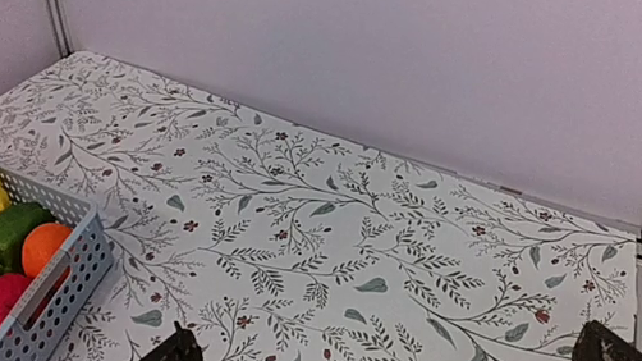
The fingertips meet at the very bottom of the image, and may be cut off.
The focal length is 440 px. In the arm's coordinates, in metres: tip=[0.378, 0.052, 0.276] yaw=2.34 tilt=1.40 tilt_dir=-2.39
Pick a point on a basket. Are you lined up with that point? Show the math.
Basket: at (42, 306)
Going straight down, the gripper lands: below the image
Offset right in the image: about -0.299 m
Offset up in the image: about 0.105 m
Image right, in the arm's axes = (cos(yaw), sin(yaw)) = (cos(2.34), sin(2.34)) = (-0.696, 0.718)
Image up, in the arm's axes = (-sin(yaw), cos(yaw)) = (-0.718, -0.696)
Move = offset right * image right + offset up * image up = -0.299 * (-0.696, 0.718) + 0.105 * (-0.718, -0.696) = (0.133, -0.288) m
New position = tip + move = (0.378, 0.052) + (0.133, -0.288) = (0.511, -0.236) m
Length of the move = sqrt(0.133^2 + (-0.288)^2) = 0.317 m
Lined up (within 0.02 m)? 0.317 >= 0.02, so no
